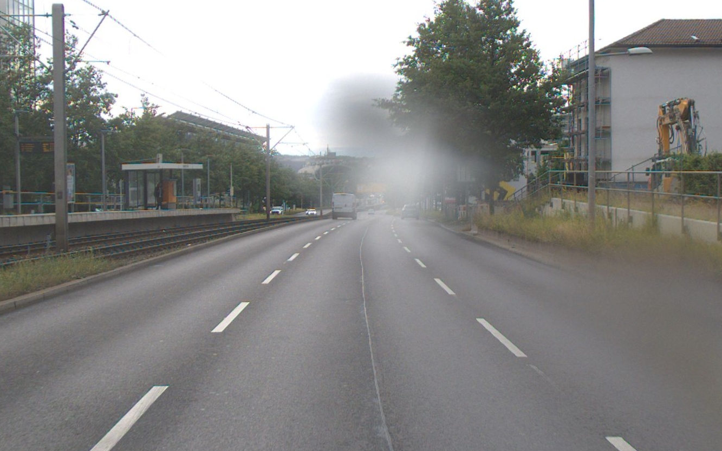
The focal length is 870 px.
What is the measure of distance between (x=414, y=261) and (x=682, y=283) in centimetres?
1016

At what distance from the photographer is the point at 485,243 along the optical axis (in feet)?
112

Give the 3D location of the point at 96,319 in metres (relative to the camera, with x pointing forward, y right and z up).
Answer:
(11.60, -3.50, -1.19)

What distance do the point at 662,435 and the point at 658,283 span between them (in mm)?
10005

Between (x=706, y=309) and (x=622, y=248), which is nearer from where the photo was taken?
(x=706, y=309)

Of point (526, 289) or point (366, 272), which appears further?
point (366, 272)

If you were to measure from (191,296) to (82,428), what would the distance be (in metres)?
8.45

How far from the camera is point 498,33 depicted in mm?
43091

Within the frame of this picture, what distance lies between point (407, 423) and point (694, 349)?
486 cm

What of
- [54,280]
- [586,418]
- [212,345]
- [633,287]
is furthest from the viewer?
[633,287]

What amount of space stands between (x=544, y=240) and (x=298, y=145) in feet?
147

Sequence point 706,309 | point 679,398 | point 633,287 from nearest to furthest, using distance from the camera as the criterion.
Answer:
point 679,398 < point 706,309 < point 633,287

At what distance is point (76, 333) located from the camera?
1040 centimetres

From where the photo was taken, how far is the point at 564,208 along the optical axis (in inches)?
1233

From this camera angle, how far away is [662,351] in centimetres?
971

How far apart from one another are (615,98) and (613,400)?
56462 millimetres

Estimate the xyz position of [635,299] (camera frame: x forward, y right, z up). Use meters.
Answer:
(14.99, 4.69, -1.21)

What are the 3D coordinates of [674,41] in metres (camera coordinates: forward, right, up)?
(61.74, 22.24, 12.45)

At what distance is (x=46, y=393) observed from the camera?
7163 mm

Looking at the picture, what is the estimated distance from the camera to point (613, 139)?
60722mm

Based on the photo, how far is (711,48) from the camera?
197 ft

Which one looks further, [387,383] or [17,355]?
[17,355]

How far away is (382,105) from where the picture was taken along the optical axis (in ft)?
230
